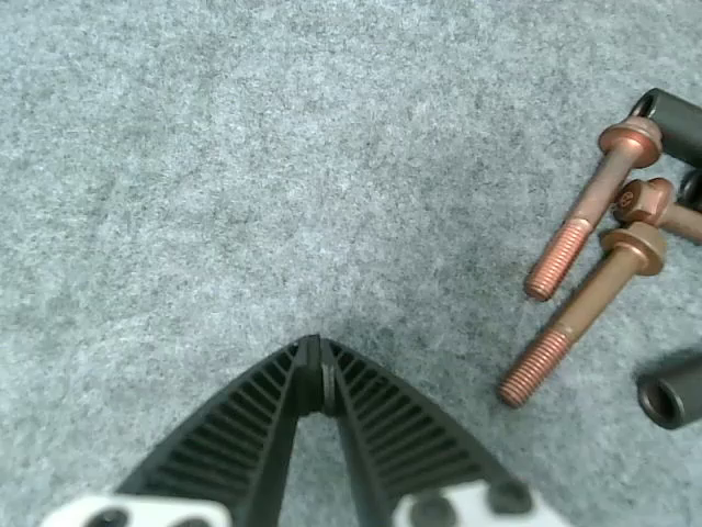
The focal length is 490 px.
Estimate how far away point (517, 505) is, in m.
0.073
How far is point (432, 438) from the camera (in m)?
0.090
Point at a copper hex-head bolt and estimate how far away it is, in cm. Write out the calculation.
Position in the image: (637, 247)
Edge pixels: (504, 378), (656, 229)
Size in the image = √((656 − 504)² + (378 − 229)²) = 213 px
Physical size ≈ 7.0 cm
Depth = focal length × physical size ÷ size in the image = 490 × 7.0 ÷ 213 = 16.1 cm
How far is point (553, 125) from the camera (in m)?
0.188
